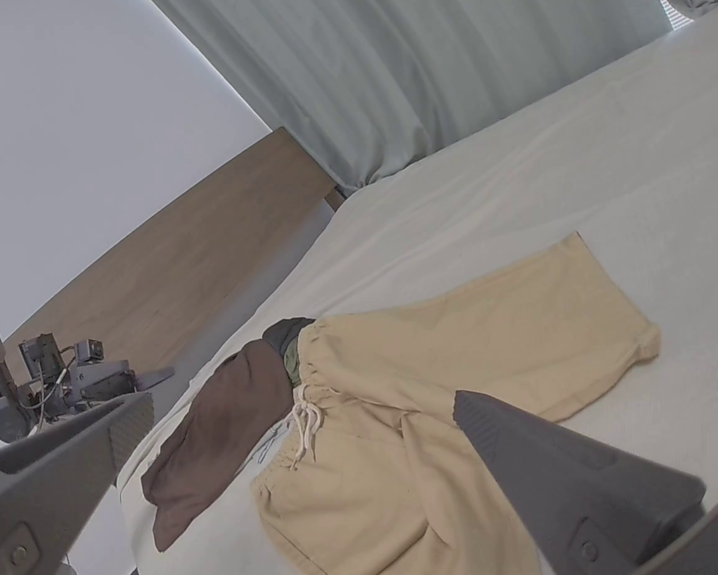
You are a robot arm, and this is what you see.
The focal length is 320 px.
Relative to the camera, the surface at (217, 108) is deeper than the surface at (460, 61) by 32.6 centimeters.
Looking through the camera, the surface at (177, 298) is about 94.8 centimeters away.
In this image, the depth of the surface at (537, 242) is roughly 45.9 centimeters.
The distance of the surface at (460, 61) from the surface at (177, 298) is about 123.6 centimeters.
